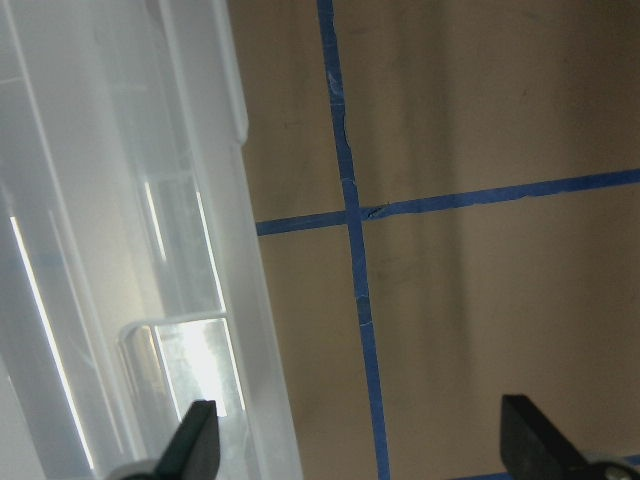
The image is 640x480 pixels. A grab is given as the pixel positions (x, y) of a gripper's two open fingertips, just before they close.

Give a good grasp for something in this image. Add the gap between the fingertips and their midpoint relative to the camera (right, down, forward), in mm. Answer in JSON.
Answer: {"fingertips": [[191, 243], [234, 234]], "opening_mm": 27, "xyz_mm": [-69, -1, 297]}

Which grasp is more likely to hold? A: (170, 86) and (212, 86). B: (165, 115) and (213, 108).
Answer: B

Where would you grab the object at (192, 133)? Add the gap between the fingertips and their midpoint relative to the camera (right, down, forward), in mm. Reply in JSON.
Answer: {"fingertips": [[165, 116], [213, 110]], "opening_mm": 29, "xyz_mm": [-82, -79, 290]}

